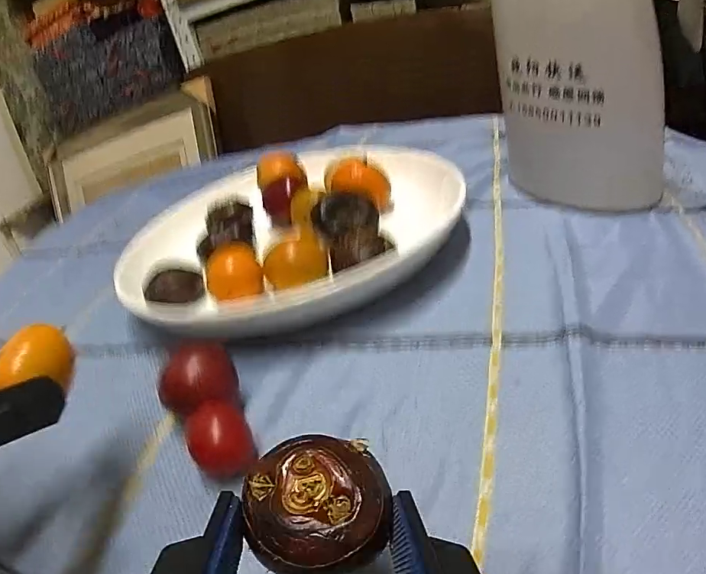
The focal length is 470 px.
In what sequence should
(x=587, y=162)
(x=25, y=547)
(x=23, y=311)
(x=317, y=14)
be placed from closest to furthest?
1. (x=25, y=547)
2. (x=587, y=162)
3. (x=23, y=311)
4. (x=317, y=14)

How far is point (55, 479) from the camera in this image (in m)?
0.202

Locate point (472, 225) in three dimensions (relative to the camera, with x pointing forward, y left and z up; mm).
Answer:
(337, -87, 47)

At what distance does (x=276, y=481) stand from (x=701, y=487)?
16.0cm

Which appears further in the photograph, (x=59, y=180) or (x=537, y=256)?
(x=59, y=180)

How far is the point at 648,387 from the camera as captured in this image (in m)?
0.182

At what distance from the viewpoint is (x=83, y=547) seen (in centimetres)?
16.4

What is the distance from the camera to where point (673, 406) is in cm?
16.9

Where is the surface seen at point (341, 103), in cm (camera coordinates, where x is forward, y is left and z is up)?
(111.1, 2.0, 46.0)

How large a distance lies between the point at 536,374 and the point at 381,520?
12.5 centimetres

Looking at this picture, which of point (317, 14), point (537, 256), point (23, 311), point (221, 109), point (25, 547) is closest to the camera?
point (25, 547)

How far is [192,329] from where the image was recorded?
25.2cm

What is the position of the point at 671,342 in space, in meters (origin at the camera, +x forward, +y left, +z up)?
(0.200, -0.164, -0.019)

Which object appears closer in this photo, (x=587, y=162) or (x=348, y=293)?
(x=348, y=293)

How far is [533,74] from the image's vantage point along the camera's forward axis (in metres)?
0.302

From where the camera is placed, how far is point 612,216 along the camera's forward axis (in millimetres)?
317

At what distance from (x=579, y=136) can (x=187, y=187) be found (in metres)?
0.465

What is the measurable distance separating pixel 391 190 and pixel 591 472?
254mm

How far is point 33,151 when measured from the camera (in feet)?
4.234

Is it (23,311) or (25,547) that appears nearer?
(25,547)

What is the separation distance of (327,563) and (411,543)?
0.92 inches

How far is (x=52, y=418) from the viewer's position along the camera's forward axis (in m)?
0.139

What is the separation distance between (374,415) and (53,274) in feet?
1.451
